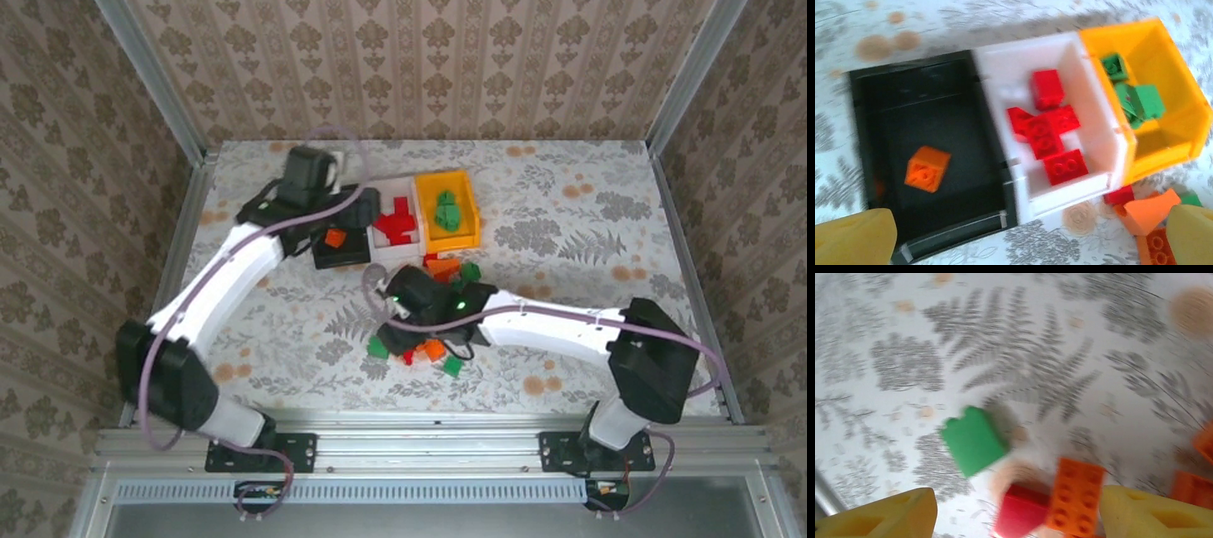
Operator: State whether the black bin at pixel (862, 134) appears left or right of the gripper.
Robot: left
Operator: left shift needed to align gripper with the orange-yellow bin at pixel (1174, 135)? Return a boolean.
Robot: False
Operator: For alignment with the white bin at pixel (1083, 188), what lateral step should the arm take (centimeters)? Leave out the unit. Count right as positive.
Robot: 5.9
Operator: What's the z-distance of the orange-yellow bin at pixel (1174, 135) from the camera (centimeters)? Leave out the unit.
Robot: 35.6
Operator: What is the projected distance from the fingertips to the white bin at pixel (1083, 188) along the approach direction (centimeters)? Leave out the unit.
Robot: 15.9
